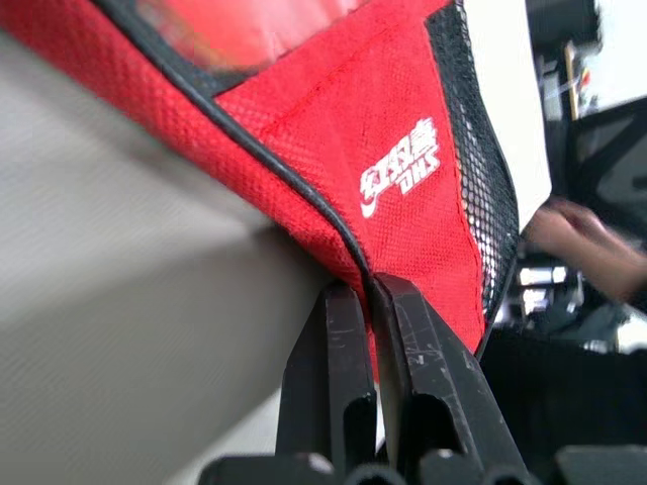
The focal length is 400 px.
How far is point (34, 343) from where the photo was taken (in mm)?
64

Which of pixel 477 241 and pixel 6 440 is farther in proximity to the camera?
pixel 477 241

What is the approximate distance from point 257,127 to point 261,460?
5.3 cm

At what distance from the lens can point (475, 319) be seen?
160mm

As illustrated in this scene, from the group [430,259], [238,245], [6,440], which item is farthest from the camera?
[430,259]

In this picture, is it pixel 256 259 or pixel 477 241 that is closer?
pixel 256 259

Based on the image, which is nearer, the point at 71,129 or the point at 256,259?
the point at 71,129

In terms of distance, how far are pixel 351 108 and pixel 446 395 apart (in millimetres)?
65

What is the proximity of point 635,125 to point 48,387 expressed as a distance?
3.590 feet

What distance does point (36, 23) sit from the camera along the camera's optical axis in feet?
0.219

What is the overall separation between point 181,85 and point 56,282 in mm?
39

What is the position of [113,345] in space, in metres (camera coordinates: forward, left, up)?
(0.071, 0.038, -0.018)

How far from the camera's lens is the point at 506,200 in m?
0.202

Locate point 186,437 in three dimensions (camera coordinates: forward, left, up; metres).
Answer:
(0.080, 0.028, -0.039)

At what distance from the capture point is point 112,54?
0.216ft

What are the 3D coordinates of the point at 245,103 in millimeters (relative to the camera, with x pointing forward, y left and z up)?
(71, 14, 25)

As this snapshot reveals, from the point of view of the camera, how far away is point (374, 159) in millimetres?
103

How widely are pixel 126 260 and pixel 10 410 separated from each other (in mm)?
29

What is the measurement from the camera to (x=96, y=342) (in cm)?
6.9

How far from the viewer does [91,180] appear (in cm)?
6.8

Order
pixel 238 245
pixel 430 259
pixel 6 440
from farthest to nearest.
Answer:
pixel 430 259
pixel 238 245
pixel 6 440

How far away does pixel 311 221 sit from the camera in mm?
78
